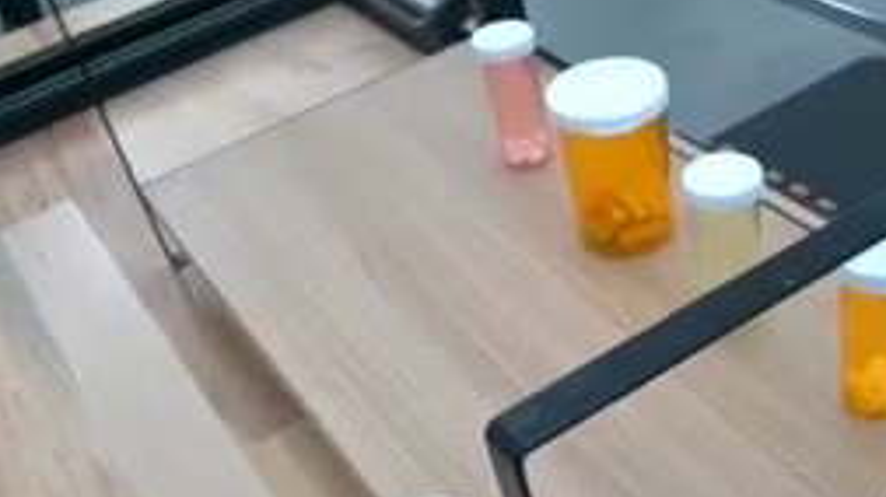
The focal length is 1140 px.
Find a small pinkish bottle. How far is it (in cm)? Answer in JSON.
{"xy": [506, 36], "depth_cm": 47.9}
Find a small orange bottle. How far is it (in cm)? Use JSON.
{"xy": [880, 302], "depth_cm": 34.3}
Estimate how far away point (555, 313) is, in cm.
43.2
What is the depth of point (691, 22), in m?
2.595
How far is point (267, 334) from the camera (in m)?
0.452
